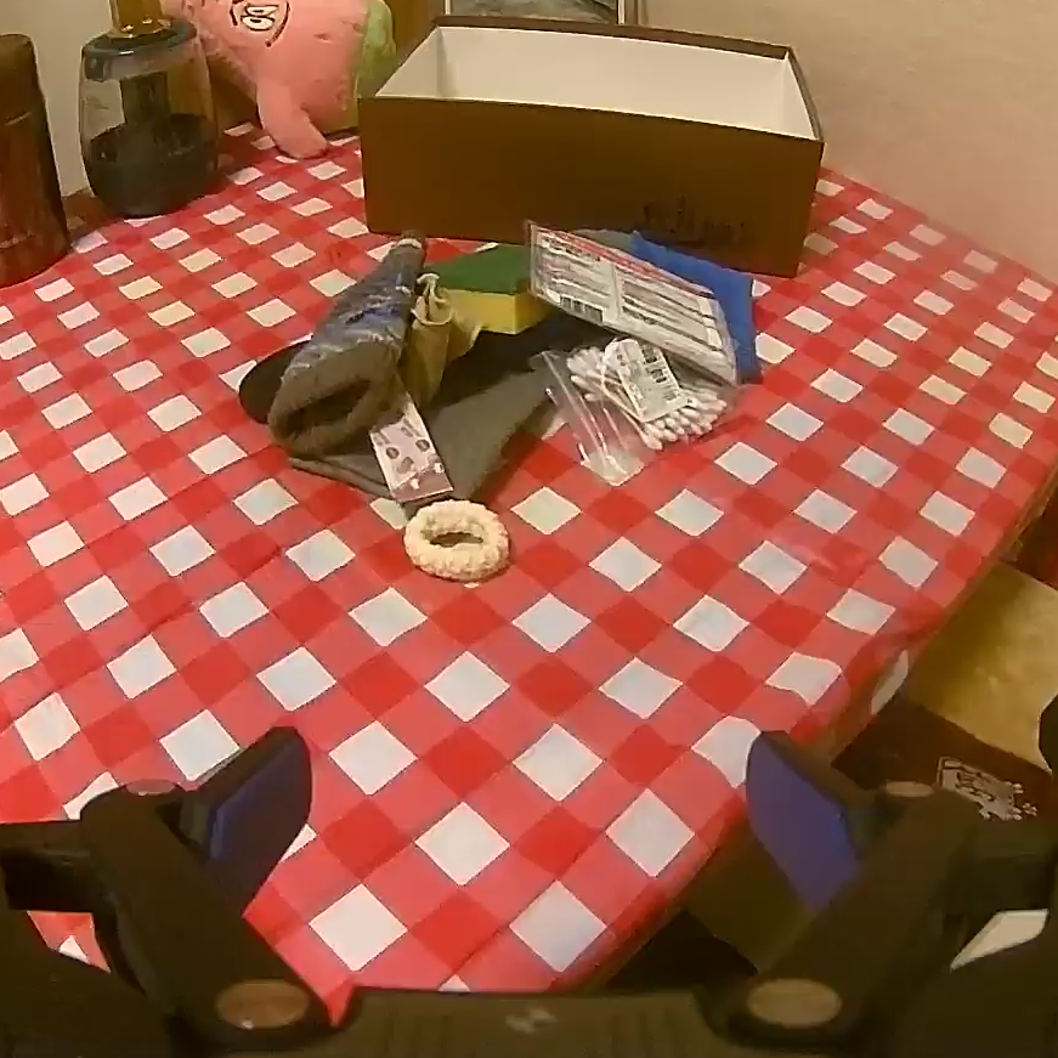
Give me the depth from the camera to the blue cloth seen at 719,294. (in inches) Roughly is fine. 24 inches.
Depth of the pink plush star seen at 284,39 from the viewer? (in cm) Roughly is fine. 72 centimetres.
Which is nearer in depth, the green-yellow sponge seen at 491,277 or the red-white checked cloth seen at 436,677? The red-white checked cloth.
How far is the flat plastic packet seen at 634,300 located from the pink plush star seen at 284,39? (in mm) 455 millimetres.
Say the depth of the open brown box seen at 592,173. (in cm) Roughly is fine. 62 centimetres.
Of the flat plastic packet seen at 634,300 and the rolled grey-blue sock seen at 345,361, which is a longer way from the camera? The flat plastic packet.
